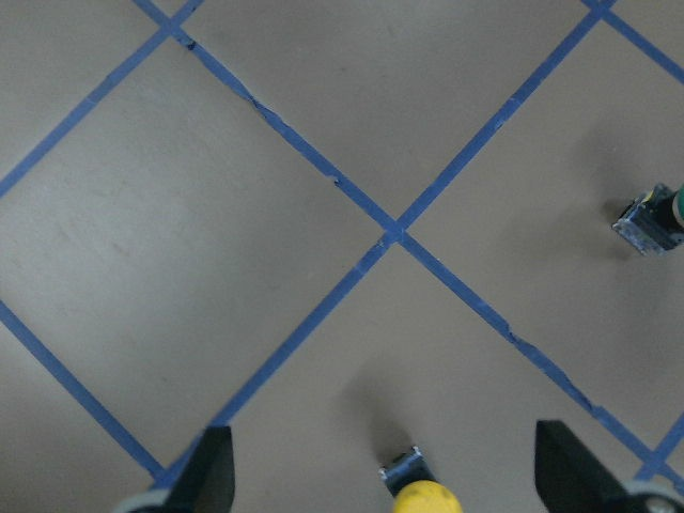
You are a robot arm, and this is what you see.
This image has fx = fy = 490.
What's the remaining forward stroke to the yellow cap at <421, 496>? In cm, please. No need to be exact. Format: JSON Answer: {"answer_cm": 14}
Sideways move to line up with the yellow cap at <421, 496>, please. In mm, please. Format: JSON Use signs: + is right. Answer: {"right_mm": 36}
